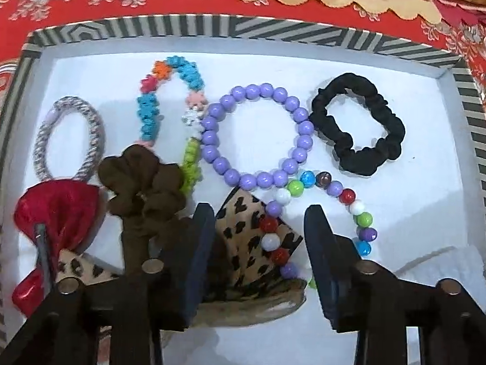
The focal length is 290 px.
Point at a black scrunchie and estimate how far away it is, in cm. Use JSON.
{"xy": [361, 163], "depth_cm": 16.9}
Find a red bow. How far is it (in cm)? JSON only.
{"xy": [64, 205], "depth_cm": 13.3}
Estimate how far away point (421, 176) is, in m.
0.181
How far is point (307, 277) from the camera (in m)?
0.153
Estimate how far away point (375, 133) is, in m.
0.187
